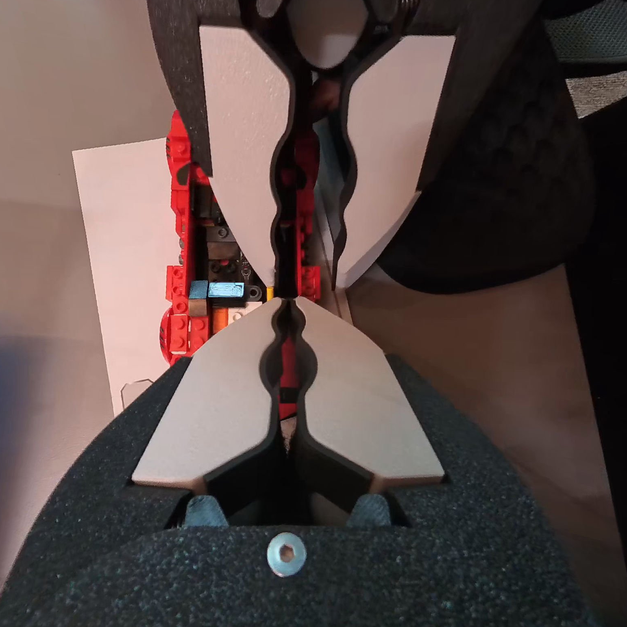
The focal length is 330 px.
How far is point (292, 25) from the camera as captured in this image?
0.341 ft

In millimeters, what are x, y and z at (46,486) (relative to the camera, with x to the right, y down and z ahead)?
(-128, 83, 142)

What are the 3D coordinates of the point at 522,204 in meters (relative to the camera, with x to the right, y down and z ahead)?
(0.104, -0.054, 0.177)

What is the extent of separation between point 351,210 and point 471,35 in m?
0.05

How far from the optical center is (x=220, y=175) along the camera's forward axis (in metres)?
0.11

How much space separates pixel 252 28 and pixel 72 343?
154mm

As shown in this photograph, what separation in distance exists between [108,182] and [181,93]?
101mm

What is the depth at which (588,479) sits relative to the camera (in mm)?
175

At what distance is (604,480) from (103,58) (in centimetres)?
35.3

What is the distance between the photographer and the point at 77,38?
0.18 meters

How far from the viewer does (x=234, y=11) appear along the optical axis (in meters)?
0.09

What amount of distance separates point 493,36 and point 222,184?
0.09m

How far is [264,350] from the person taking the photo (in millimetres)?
97

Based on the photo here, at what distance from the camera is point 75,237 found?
164 millimetres

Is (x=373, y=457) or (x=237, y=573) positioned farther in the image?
(x=373, y=457)

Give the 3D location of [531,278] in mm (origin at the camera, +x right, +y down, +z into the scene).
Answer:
(118, -18, 191)

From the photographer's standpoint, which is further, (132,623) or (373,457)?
(373,457)

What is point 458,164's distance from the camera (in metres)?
0.18

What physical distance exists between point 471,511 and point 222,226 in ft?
0.49

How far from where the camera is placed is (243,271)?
0.526 feet

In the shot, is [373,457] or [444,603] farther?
[373,457]
